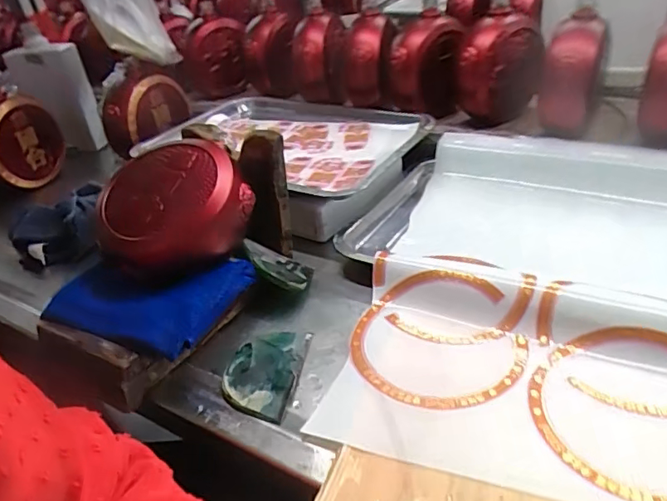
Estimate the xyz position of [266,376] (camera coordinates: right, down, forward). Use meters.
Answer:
(-0.053, 0.099, 0.416)

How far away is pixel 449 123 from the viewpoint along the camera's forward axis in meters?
0.775

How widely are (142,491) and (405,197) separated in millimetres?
437

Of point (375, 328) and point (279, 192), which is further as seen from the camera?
point (279, 192)

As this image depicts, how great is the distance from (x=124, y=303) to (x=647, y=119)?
0.607 m

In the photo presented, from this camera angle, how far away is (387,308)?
470 millimetres

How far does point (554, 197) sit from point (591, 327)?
0.247 m

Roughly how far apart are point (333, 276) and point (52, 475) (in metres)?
0.322

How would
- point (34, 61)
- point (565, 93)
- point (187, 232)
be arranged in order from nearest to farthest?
point (187, 232)
point (565, 93)
point (34, 61)

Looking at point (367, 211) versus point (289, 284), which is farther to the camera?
point (367, 211)

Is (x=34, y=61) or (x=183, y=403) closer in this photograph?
(x=183, y=403)

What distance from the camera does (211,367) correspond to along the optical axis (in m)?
0.441

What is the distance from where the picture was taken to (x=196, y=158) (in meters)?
0.469

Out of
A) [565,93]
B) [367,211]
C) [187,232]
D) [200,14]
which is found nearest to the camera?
[187,232]

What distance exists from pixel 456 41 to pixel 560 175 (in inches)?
9.03

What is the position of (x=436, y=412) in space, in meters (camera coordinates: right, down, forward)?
(0.073, 0.115, 0.374)

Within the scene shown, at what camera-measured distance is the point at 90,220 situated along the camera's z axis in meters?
0.607

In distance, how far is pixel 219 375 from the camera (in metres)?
0.433

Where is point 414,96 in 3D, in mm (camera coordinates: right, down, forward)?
(111, -210, 722)

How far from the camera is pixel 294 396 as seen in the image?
404 mm

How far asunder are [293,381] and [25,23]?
79.1cm

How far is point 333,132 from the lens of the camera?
2.349ft

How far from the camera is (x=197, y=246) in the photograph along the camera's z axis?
0.457 m
